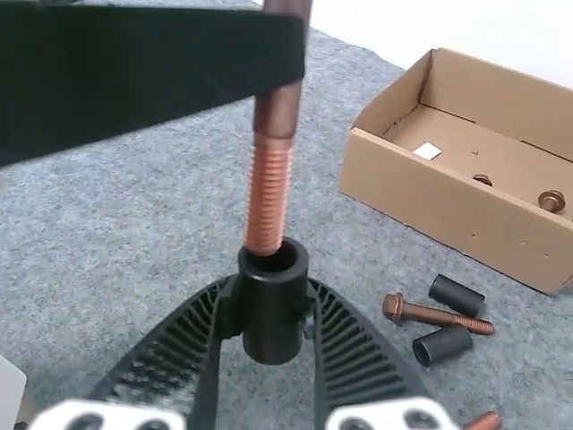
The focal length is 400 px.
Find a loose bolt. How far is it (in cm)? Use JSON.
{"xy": [436, 313], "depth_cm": 27.8}
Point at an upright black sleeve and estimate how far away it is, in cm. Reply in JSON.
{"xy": [273, 300], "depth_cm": 10.7}
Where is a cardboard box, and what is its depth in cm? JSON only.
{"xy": [430, 192], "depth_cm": 30.7}
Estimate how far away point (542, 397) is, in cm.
25.6
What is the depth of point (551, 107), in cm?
39.0
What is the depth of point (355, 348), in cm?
9.5
